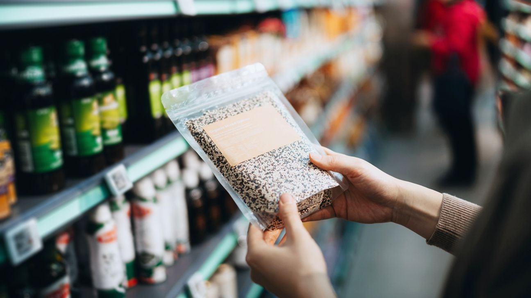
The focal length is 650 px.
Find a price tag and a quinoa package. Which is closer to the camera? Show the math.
Price tag: pixel (23, 241), depth ≈ 81.3 cm
Quinoa package: pixel (253, 143), depth ≈ 96.1 cm
Compare the depths: 81.3 < 96.1
Closer: price tag
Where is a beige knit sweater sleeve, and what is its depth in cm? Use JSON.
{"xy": [453, 222], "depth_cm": 103.3}
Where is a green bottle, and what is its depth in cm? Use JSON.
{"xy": [37, 128], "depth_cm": 90.0}
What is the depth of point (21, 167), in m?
0.92
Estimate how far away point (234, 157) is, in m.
0.94
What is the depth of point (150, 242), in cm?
119.4
